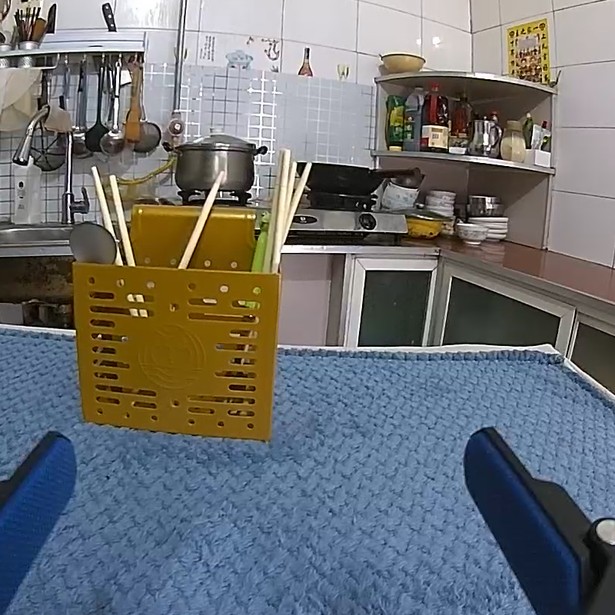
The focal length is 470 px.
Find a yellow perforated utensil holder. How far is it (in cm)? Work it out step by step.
Position in the image: (174, 348)
Opposite edges: (76, 344), (275, 357)
Size in the image = √((275 - 76)² + (357 - 344)²) = 199 px
Physical size ≈ 15.0 cm
Depth = focal length × physical size / size in the image = 470 × 15.0 / 199 = 35.4 cm
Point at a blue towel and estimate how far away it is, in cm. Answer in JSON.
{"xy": [297, 609], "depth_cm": 19.3}
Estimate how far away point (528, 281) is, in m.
1.052
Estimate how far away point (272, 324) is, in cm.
33.1
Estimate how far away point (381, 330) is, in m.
1.440
